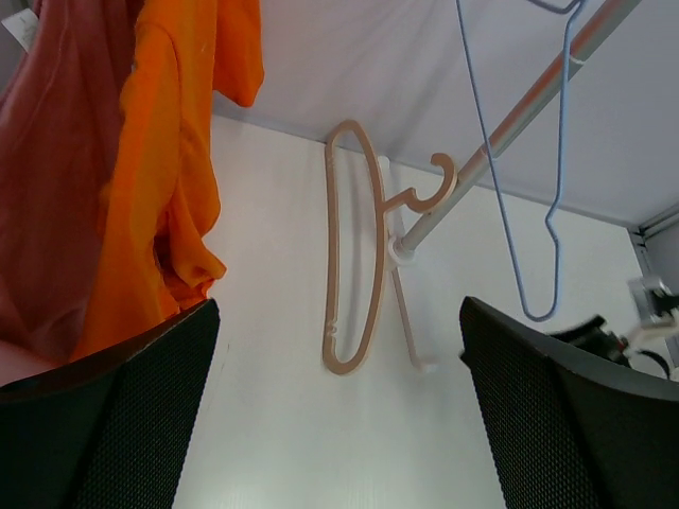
The real-world distance between the pink shirt located at (54, 180) and the orange t-shirt located at (175, 159) is approximately six centimetres.
Between the surface at (154, 372) and the pink shirt located at (54, 180), the one lying at greater depth is the pink shirt located at (54, 180).
Of the surface at (216, 355) and the orange t-shirt located at (175, 159), the one farther from the camera is the surface at (216, 355).
The z-distance from the camera to the surface at (254, 306) is fifty-five centimetres.
Measured from the camera, the surface at (410, 269) sits behind the surface at (203, 18) by thirty-nine centimetres.
The depth of the surface at (648, 121) is sixty-eight centimetres.
The scene depth at the surface at (471, 107) is sixty-six centimetres.
The Euclidean distance from the surface at (648, 121) to the surface at (254, 306) measures seventy centimetres.
